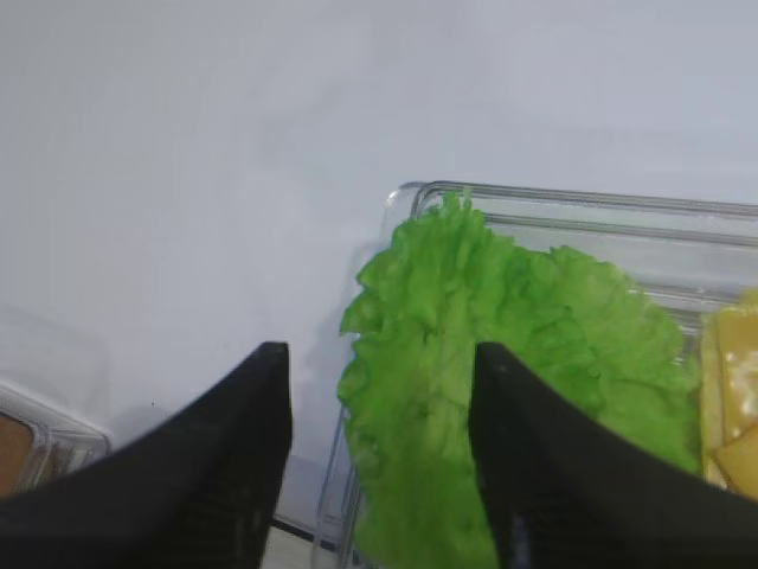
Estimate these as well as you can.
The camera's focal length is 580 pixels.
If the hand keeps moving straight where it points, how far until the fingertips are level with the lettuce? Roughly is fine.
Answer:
Around 7 cm
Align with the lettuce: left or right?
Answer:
Right
